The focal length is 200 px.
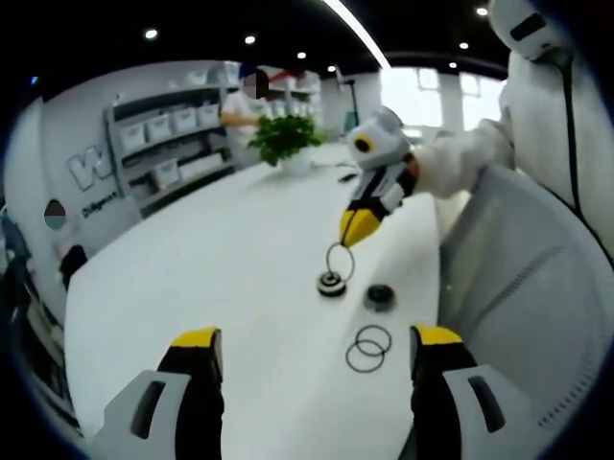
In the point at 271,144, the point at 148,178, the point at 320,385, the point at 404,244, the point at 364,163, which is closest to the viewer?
the point at 320,385

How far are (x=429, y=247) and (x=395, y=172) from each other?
0.193m

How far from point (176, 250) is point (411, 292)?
55.4cm

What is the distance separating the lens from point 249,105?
1.380m

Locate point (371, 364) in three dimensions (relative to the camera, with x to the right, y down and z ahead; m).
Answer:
(0.066, 0.144, 0.186)

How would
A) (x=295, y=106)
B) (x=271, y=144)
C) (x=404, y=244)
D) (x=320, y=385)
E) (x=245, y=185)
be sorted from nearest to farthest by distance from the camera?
1. (x=320, y=385)
2. (x=404, y=244)
3. (x=271, y=144)
4. (x=245, y=185)
5. (x=295, y=106)

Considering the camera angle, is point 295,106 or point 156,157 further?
point 295,106

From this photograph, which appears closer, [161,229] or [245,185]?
[161,229]

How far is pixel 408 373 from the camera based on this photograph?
6.54 inches

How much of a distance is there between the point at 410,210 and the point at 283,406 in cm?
50.0

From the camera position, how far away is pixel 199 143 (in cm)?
236.4

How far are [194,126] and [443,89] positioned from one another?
5081 mm

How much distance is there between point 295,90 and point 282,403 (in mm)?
4156

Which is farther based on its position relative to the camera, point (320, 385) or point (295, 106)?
point (295, 106)

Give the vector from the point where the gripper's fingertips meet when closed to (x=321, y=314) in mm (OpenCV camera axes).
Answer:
(9, 49, 144)

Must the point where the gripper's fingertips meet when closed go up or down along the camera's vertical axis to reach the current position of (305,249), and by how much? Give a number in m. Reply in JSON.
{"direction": "up", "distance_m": 0.029}

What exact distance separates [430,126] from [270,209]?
4968mm

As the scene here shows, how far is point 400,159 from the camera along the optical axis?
9.52 inches

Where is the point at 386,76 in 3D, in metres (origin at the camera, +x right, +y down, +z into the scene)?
(1.816, -3.904, 3.648)

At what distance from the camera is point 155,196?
1.643 meters

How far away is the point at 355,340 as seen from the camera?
21.8 cm

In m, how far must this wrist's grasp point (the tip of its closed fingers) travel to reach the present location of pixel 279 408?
0.131

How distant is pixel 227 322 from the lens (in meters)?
0.260

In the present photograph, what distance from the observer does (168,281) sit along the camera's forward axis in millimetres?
353

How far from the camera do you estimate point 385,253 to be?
0.355 metres

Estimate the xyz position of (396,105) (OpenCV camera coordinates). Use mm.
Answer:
(2031, -3104, 3893)

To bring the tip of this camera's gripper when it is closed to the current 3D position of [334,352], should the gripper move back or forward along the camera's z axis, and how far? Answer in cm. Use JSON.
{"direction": "forward", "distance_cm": 9.3}
